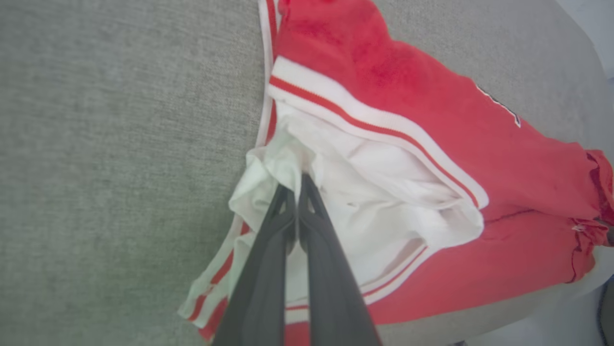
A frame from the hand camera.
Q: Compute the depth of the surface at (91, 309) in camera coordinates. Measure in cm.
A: From where the picture was taken, the surface at (91, 309) is about 8.9 centimetres away.
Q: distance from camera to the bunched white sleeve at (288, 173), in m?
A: The bunched white sleeve at (288, 173) appears at a camera distance of 0.099 metres.
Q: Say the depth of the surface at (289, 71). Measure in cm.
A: Relative to the camera, the surface at (289, 71) sits at a depth of 11.2 centimetres.
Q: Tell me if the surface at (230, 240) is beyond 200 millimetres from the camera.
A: No
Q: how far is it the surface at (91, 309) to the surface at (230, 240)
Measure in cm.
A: From the surface at (91, 309) to the surface at (230, 240) it is 5.9 centimetres.
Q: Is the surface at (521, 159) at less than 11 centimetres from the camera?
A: No
